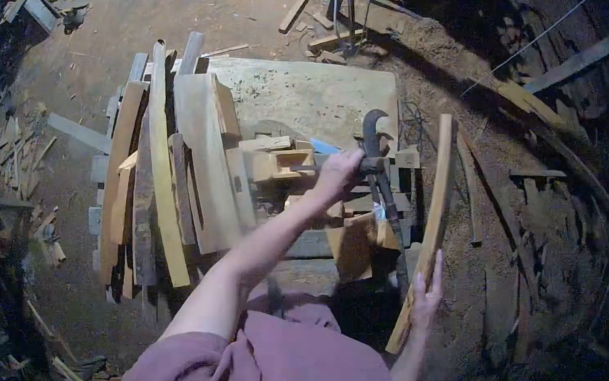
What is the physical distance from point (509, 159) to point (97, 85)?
3.02 meters

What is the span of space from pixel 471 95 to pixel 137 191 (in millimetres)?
2244

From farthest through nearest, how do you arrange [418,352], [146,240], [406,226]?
[406,226]
[146,240]
[418,352]

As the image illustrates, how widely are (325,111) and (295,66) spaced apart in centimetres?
17.2

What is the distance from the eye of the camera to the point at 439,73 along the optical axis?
1.58m

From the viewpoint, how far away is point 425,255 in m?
0.37

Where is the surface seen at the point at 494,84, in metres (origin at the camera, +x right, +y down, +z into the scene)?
(1.781, -0.893, 1.641)

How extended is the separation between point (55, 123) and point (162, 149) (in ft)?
1.97

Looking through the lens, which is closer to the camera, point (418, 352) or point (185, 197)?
point (418, 352)

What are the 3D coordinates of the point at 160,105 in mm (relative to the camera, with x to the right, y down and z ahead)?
(-352, -207, 515)

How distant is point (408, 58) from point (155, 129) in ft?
5.66

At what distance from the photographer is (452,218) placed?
141.9 centimetres

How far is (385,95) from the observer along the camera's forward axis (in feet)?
2.45

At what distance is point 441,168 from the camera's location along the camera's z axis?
0.37 m

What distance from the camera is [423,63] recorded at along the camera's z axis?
1557mm

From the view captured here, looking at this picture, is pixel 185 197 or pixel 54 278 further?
pixel 54 278

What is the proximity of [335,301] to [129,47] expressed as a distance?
71.54 inches

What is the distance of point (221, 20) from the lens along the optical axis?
1.30m

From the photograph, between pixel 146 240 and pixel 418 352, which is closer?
pixel 418 352

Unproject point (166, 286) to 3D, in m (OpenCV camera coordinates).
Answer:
(-0.349, 0.258, 0.548)

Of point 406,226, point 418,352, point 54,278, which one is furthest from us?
point 54,278

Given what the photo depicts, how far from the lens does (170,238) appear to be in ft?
1.68

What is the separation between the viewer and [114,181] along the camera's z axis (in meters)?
0.47
